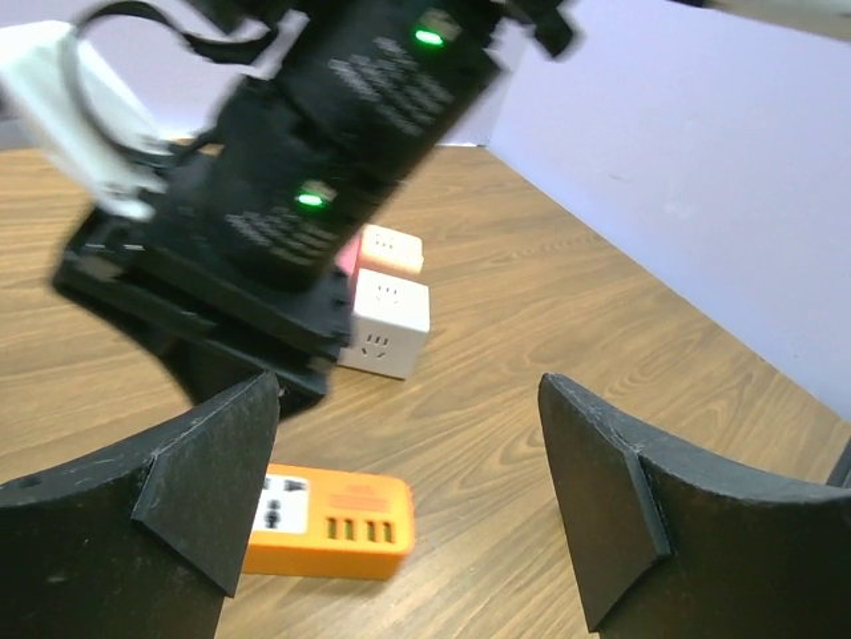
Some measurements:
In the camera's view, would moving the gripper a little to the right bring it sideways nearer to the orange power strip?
no
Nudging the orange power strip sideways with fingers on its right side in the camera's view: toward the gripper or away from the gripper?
away from the gripper
